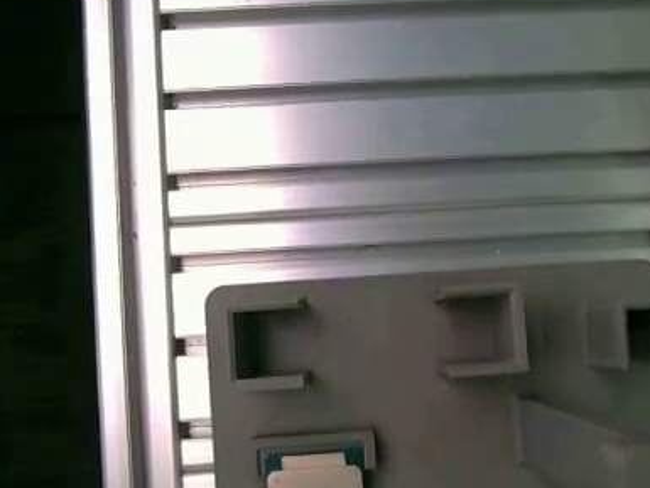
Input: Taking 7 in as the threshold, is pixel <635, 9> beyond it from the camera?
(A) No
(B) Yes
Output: (B) Yes
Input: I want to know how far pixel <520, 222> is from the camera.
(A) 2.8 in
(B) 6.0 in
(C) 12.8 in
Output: (C) 12.8 in
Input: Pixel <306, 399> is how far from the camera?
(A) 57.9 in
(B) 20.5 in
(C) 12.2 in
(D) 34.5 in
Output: (C) 12.2 in
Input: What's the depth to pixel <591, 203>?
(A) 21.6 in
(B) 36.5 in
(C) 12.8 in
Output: (C) 12.8 in
